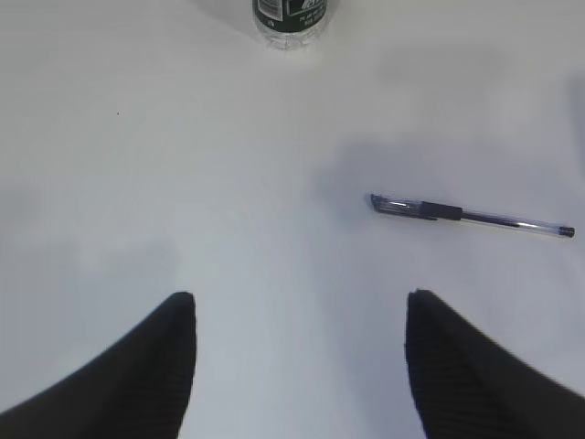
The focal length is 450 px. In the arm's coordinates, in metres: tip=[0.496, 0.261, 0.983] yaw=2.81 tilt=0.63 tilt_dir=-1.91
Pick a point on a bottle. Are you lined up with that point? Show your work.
Bottle: at (289, 23)
Where the gripper would land if lowered straight down: (295, 325)
Offset right in the image ≈ -0.006 m
Offset up in the image ≈ 0.222 m
Image right, in the arm's axes = (cos(yaw), sin(yaw)) = (cos(2.81), sin(2.81)) = (-0.946, 0.326)
Image up, in the arm's axes = (-sin(yaw), cos(yaw)) = (-0.326, -0.946)
Move = offset right × image right + offset up × image up = -0.006 × (-0.946, 0.326) + 0.222 × (-0.326, -0.946) = (-0.067, -0.212) m
Target = tip + move = (0.496, 0.261) + (-0.067, -0.212) = (0.429, 0.049) m
Length of the move = √((-0.067)² + (-0.212)²) = 0.222 m
Lined up (within 0.02 m)? 0.222 ≥ 0.02, so no
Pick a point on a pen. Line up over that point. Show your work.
Pen: at (390, 206)
Where the gripper would land if lowered straight down: (295, 325)
Offset right in the image ≈ 0.072 m
Offset up in the image ≈ 0.087 m
Image right, in the arm's axes = (cos(yaw), sin(yaw)) = (cos(2.81), sin(2.81)) = (-0.946, 0.326)
Image up, in the arm's axes = (-sin(yaw), cos(yaw)) = (-0.326, -0.946)
Move = offset right × image right + offset up × image up = 0.072 × (-0.946, 0.326) + 0.087 × (-0.326, -0.946) = (-0.096, -0.059) m
Target = tip + move = (0.496, 0.261) + (-0.096, -0.059) = (0.400, 0.202) m
Length of the move = √((-0.096)² + (-0.059)²) = 0.113 m
Lined up before moving (within 0.02 m)? 0.113 ≥ 0.02, so no
